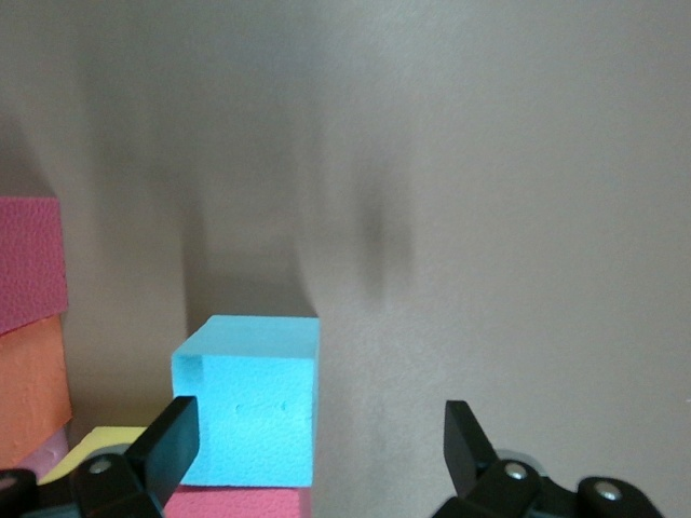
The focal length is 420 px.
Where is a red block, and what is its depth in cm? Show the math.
Position in the image: (32, 256)
Opposite edges: (33, 198), (33, 322)
Apparent size = 322 - 198 = 124 px
Actual size ≈ 6.0 cm
Distance = focal length * actual size / apparent size = 420 * 6.0 / 124 = 20.3 cm
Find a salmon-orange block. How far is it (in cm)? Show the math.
Position in the image: (35, 401)
Opposite edges: (35, 322), (35, 449)
Apparent size = 449 - 322 = 127 px
Actual size ≈ 6.3 cm
Distance = focal length * actual size / apparent size = 420 * 6.3 / 127 = 20.8 cm
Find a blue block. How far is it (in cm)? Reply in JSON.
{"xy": [248, 367], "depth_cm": 16.4}
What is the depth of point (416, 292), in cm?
23.1
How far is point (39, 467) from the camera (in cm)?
21.3
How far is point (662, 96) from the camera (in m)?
0.221
